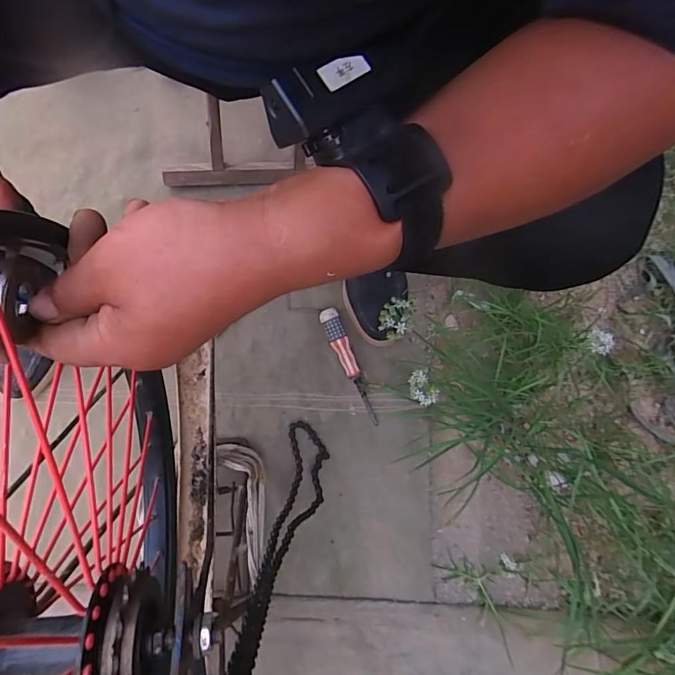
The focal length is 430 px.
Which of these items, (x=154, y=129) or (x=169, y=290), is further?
(x=154, y=129)

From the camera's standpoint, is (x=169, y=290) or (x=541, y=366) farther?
(x=541, y=366)

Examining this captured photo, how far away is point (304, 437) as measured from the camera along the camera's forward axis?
648 millimetres

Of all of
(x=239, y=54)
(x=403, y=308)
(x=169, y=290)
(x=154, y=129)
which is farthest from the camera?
(x=154, y=129)

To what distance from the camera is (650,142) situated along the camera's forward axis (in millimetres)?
215

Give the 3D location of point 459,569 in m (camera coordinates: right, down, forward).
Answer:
(0.166, 0.327, 0.644)

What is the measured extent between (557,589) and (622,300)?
0.466 m

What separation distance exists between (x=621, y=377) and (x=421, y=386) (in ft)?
1.399

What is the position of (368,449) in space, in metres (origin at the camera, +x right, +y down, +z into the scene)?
(0.040, 0.168, 0.663)

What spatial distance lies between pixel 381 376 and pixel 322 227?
52.0 centimetres

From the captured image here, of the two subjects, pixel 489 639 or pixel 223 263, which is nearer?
pixel 223 263

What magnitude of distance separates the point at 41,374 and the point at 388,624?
0.609 metres

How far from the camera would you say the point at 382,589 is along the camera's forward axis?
62.4cm

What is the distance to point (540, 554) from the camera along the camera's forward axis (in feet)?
2.152

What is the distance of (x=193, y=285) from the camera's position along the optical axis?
171 millimetres

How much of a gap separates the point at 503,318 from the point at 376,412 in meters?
0.240

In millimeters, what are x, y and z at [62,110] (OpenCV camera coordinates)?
(-483, -398, 675)

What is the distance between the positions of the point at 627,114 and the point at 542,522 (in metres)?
0.606

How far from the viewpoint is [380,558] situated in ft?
2.084

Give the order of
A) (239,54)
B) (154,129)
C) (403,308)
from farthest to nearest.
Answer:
(154,129)
(403,308)
(239,54)

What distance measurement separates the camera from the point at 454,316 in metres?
0.729

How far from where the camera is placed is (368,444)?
0.666 meters

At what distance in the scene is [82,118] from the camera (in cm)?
68.5
